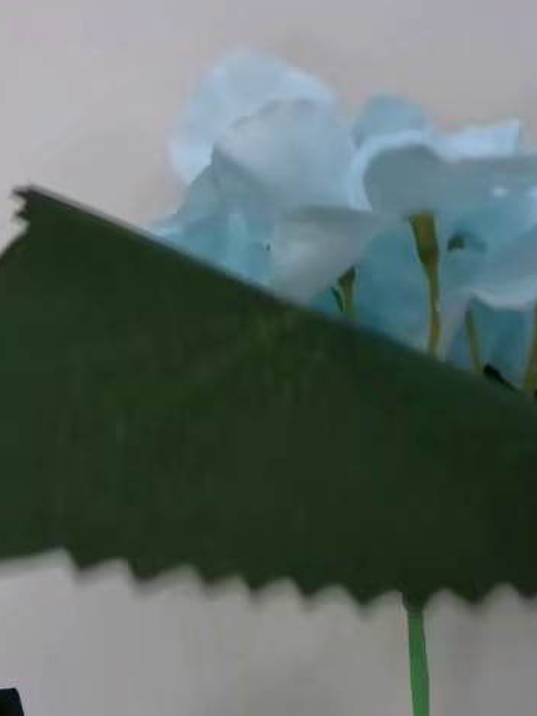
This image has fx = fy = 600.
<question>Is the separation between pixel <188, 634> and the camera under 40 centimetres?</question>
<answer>Yep.</answer>
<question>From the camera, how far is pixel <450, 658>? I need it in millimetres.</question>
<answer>165 millimetres or so.</answer>
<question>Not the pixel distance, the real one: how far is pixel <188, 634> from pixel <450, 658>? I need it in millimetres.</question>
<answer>Close to 77 millimetres.</answer>
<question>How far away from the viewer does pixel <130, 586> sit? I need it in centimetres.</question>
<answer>That's 17.7 centimetres.</answer>
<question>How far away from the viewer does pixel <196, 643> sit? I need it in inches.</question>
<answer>Approximately 6.7 inches.</answer>
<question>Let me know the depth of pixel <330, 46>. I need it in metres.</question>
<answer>Its depth is about 0.208 metres.</answer>
